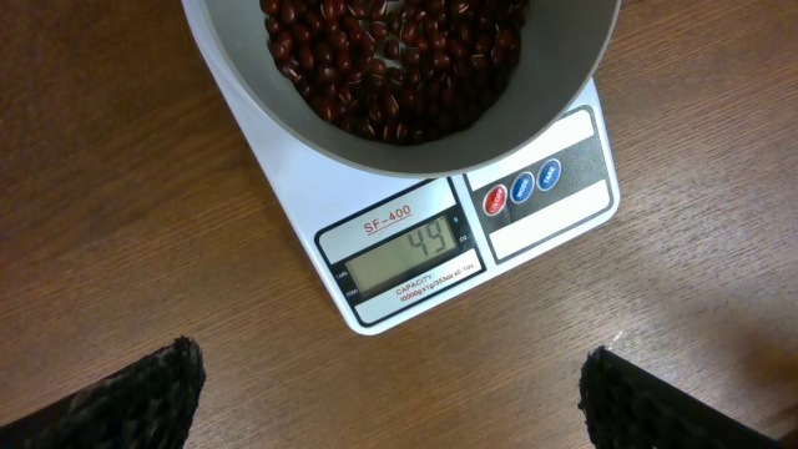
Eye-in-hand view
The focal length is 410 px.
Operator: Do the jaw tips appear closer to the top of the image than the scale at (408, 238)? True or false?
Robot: false
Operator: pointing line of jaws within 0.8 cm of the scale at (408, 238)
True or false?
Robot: false
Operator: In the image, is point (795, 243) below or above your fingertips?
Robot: above
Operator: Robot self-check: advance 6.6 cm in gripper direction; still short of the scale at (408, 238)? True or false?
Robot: true
